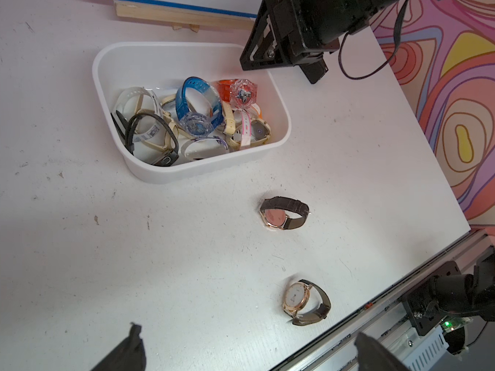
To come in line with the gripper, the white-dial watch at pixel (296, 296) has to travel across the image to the left.
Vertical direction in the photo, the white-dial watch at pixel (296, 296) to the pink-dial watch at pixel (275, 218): up.
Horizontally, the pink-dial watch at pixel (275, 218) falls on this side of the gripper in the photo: right
